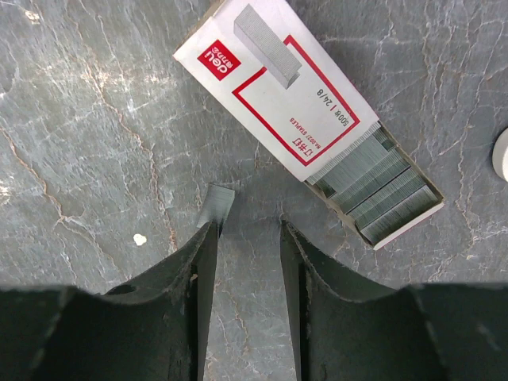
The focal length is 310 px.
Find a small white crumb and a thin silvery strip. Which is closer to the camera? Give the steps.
Small white crumb: at (140, 240), depth ≈ 15.4 cm
Thin silvery strip: at (255, 33), depth ≈ 9.1 cm
Compare the depths: 9.1 < 15.4
Answer: thin silvery strip
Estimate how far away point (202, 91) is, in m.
0.12
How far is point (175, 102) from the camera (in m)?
0.12
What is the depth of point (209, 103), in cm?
12.1
